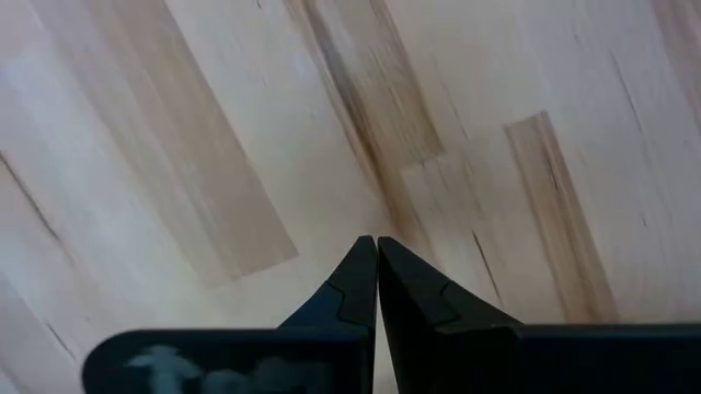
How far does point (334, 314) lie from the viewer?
0.204ft

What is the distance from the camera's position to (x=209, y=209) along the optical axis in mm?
127

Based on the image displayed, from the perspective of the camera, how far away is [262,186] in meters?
0.121

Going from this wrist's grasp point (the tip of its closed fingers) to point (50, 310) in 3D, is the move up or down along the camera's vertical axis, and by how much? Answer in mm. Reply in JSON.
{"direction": "down", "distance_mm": 31}

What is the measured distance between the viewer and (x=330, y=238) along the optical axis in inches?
4.78

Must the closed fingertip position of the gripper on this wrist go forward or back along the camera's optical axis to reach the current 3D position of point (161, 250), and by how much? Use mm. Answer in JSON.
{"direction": "forward", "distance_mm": 27}

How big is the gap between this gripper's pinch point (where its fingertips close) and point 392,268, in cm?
2.5

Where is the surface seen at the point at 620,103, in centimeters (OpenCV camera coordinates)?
(7.2, -2.5, 9.4)

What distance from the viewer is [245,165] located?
0.393 feet

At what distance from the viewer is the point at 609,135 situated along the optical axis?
9.6 cm

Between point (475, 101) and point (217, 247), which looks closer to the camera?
point (475, 101)

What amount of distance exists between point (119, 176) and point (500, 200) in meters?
0.132

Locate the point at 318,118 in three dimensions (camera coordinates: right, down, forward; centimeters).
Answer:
(-1.0, -2.4, 11.1)

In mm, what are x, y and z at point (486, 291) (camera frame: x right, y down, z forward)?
(44, 31, 116)

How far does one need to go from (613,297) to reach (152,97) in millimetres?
161

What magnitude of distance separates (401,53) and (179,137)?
7.8 centimetres

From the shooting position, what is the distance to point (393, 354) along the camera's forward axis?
8.9 cm

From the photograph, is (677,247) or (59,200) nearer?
(677,247)

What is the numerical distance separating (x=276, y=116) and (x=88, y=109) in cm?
7.1

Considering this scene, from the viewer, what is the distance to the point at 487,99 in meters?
0.100

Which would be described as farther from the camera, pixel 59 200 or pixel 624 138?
pixel 59 200

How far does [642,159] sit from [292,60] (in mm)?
102

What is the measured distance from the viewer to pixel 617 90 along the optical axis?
93mm

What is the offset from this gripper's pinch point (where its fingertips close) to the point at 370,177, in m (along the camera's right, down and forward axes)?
(-0.004, -0.025, 0.004)

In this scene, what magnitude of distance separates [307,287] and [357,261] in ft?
0.158
